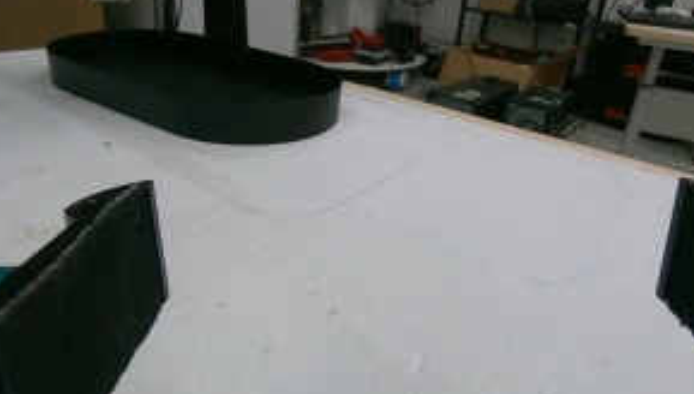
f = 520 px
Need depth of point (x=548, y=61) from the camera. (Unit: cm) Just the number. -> 238.7
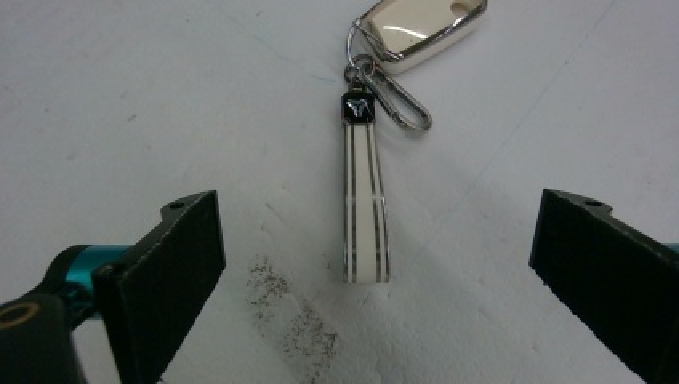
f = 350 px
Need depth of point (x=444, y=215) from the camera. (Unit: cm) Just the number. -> 15.6
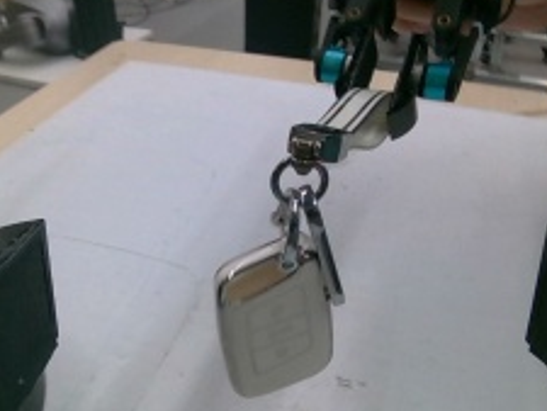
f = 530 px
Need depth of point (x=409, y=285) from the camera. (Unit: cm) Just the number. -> 35.4
